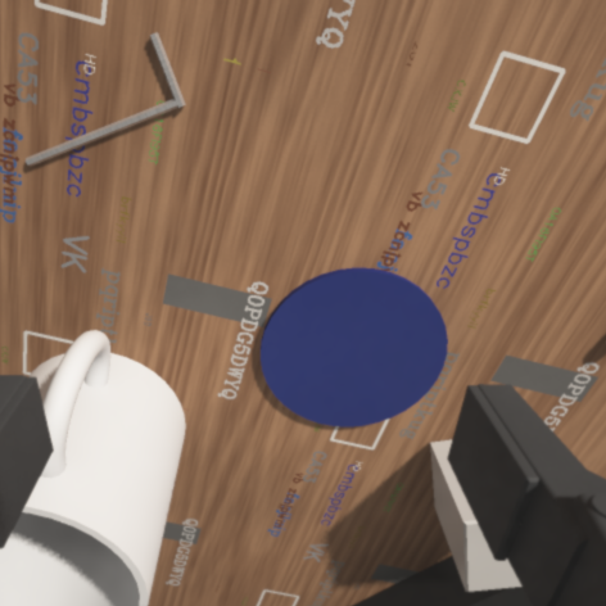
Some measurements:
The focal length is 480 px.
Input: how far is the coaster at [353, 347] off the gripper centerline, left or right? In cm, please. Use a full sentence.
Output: To line the gripper up with the coaster at [353, 347], it needs to move 4.7cm right.
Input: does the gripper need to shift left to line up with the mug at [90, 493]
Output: yes
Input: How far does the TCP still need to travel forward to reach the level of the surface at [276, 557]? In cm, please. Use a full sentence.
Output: The gripper's remaining advance to be level with the surface at [276, 557] is 10.8cm.
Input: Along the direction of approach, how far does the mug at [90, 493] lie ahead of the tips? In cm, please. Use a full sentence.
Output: Ignoring sideways offset, the mug at [90, 493] is ahead of the fingertips along the approach axis by 3.1cm.
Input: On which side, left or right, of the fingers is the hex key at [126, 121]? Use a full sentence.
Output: For alignment with the hex key at [126, 121], the direction of travel is left.
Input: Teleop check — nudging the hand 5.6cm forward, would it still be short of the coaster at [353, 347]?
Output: yes
